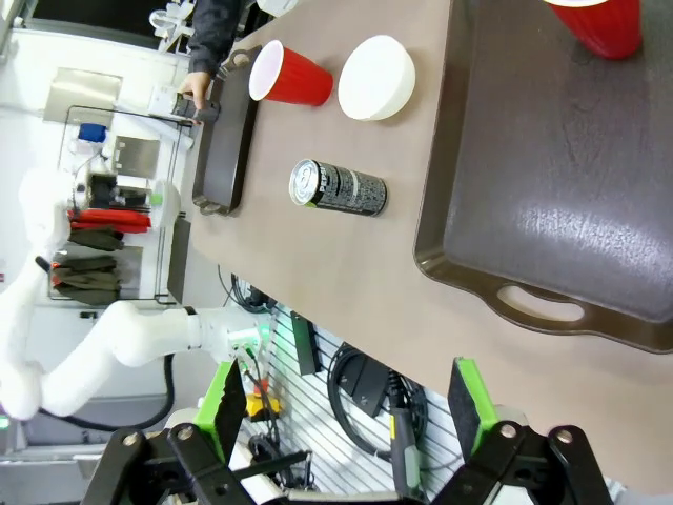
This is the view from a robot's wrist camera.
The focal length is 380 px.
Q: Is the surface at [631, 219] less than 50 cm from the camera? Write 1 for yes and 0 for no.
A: 1
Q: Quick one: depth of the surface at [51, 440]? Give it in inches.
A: 124.7 in
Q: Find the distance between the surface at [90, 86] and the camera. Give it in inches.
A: 108.9 in
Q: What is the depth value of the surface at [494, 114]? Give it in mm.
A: 350 mm
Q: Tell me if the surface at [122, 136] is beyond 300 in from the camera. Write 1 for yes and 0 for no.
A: 0
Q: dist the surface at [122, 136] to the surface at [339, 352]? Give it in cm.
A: 345.7 cm
